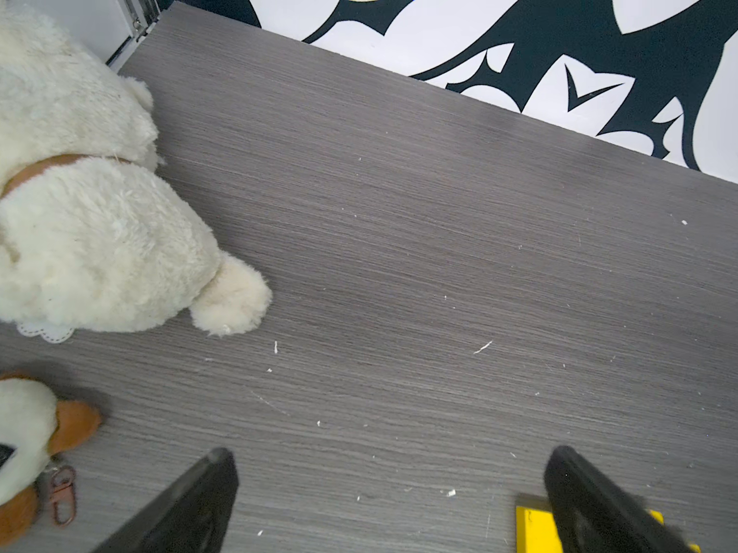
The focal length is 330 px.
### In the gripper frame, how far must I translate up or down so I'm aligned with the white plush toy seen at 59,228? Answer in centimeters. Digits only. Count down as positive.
-3.2

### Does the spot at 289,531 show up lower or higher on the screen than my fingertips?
lower

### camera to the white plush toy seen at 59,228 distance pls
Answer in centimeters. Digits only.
18.0

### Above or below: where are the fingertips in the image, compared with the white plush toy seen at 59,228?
below

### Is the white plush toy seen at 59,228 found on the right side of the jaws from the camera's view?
no

